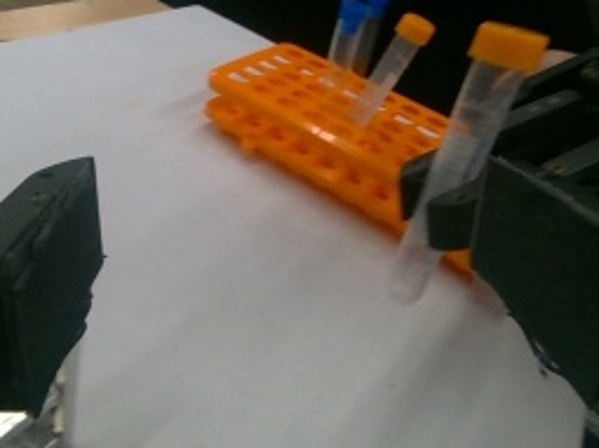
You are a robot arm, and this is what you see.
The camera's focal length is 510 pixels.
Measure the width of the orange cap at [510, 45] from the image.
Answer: 13 millimeters.
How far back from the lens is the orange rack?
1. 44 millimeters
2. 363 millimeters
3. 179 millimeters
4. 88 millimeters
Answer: 2. 363 millimeters
